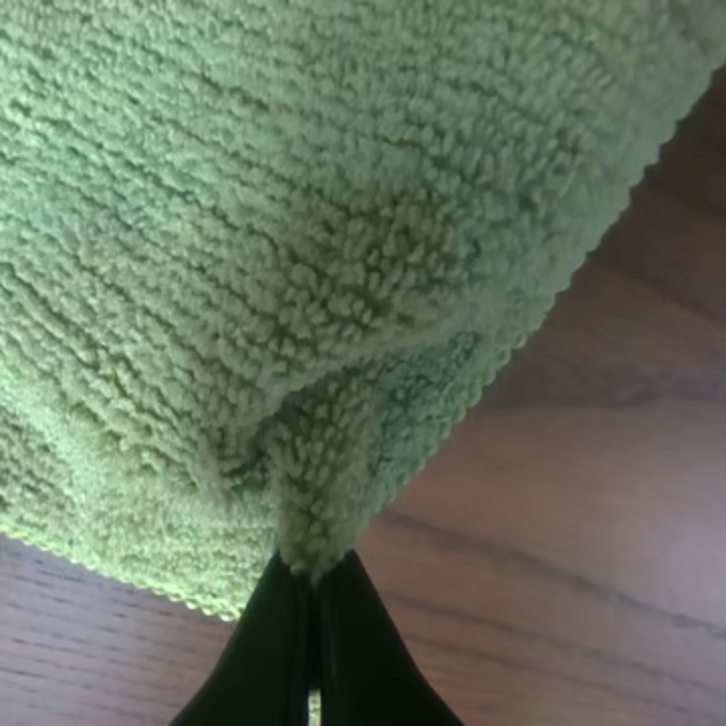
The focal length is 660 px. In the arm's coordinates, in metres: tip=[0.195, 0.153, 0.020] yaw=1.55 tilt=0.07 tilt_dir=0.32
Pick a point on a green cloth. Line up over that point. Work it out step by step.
Green cloth: pixel (124, 259)
Going straight down, the gripper lands at: (300, 450)
Offset right in the picture ≈ -0.027 m
Offset up in the picture ≈ 0.041 m
Picture right, in the arm's axes = (cos(yaw), sin(yaw)) = (cos(1.55), sin(1.55)) = (0.021, 1.000)
Picture up, in the arm's axes = (-sin(yaw), cos(yaw)) = (-1.000, 0.021)
Move = offset right · picture right + offset up · picture up = -0.027 · (0.021, 1.000) + 0.041 · (-1.000, 0.021) = (-0.042, -0.026) m
New position = tip + move = (0.195, 0.153) + (-0.042, -0.026) = (0.153, 0.127) m
Length of the move = √((-0.042)² + (-0.026)²) = 0.049 m
Lined up already (within 0.02 m)? 0.049 ≥ 0.02, so no
